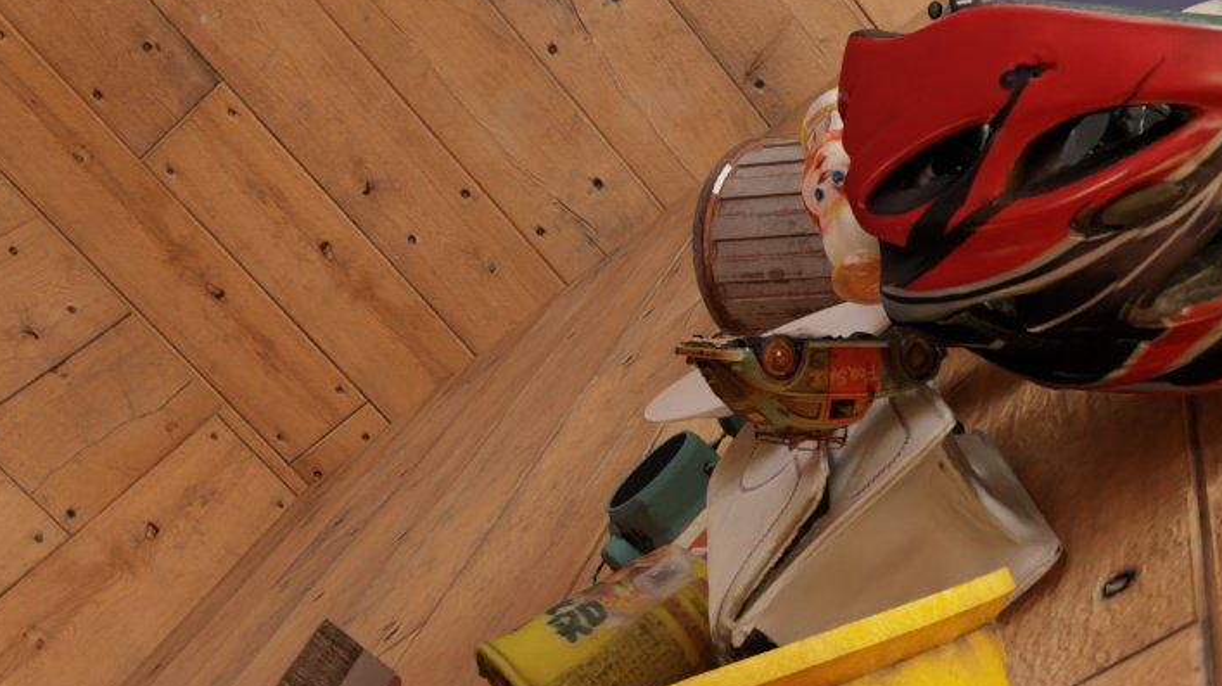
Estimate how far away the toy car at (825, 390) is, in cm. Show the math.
Edge pixels: (687, 361), (945, 352)
Physical size ≈ 10.1 cm
Size in pixels = √((945 - 687)² + (361 - 352)²) = 258 px
Focal length ≈ 1590 px
Depth = focal length × physical size / size in pixels = 1590 × 10.1 / 258 = 62.2 cm
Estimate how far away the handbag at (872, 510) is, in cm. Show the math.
Edge pixels: (706, 543), (1060, 543)
Physical size ≈ 15.7 cm
Size in pixels = 1060 - 706 = 354 px
Depth = focal length × physical size / size in pixels = 1590 × 15.7 / 354 = 70.5 cm
